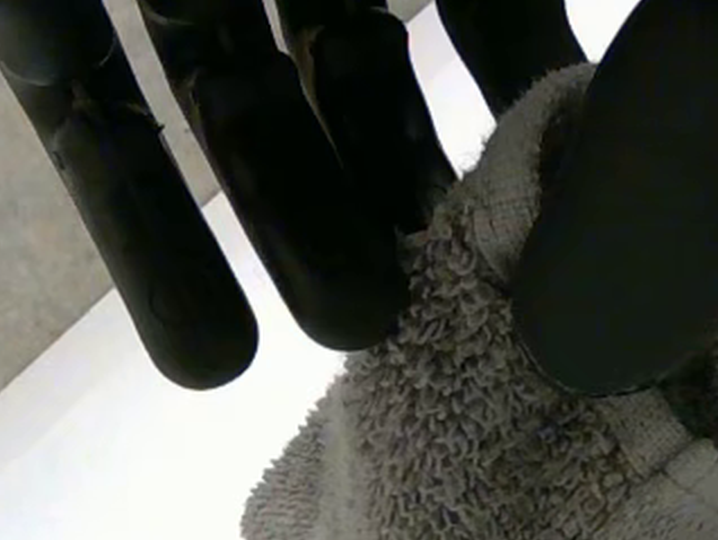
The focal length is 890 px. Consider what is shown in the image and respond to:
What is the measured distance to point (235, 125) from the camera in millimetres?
128

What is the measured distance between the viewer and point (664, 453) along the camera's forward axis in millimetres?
122

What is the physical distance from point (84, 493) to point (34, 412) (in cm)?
17.8

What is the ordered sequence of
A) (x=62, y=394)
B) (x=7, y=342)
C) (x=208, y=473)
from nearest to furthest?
(x=208, y=473), (x=62, y=394), (x=7, y=342)

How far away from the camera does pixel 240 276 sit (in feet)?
1.734

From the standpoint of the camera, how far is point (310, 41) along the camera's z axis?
147 millimetres

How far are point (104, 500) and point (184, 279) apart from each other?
1.068 ft

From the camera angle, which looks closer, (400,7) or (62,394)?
(62,394)

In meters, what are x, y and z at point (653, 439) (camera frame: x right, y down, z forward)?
(0.042, 0.024, 0.122)

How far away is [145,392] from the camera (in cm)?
48.8

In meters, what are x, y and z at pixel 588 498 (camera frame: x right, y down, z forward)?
(0.033, 0.033, 0.124)

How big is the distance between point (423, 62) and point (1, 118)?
299 mm

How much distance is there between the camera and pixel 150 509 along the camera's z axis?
1.245ft

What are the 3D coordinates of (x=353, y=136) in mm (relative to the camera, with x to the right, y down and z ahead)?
(-1, -21, 144)

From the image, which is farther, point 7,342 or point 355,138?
point 7,342

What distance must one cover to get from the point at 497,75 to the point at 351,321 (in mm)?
62

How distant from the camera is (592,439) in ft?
0.405

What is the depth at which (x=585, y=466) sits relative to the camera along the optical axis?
124 mm

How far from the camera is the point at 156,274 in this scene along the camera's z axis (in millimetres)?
126

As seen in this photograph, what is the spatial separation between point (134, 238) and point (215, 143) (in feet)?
0.058

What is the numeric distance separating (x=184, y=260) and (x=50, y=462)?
42.1 cm

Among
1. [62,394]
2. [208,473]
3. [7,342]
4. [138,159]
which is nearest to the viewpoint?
[138,159]
